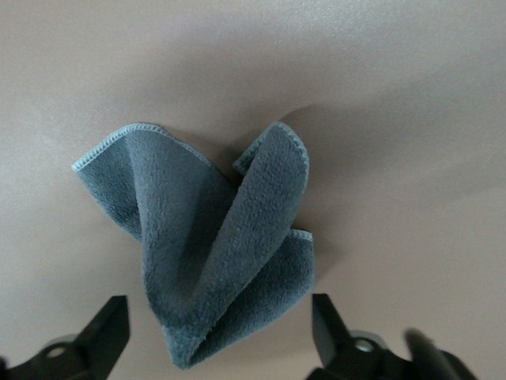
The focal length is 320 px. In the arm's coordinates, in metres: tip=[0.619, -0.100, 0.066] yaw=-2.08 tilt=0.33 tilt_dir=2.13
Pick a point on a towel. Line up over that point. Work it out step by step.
Towel: pixel (215, 255)
Spot straight below the gripper: (221, 298)
Offset right in the image ≈ -0.003 m
Offset up in the image ≈ 0.024 m
Image right, in the arm's axes = (cos(yaw), sin(yaw)) = (cos(-2.08), sin(-2.08)) = (-0.487, -0.873)
Image up, in the arm's axes = (-sin(yaw), cos(yaw)) = (0.873, -0.487)
Move = offset right · image right + offset up · image up = -0.003 · (-0.487, -0.873) + 0.024 · (0.873, -0.487) = (0.022, -0.009) m
Target = tip + move = (0.619, -0.100) + (0.022, -0.009) = (0.641, -0.109) m
Distance to move = √(0.022² + (-0.009)²) = 0.024 m
Lined up already (within 0.02 m)? 0.024 ≥ 0.02, so no
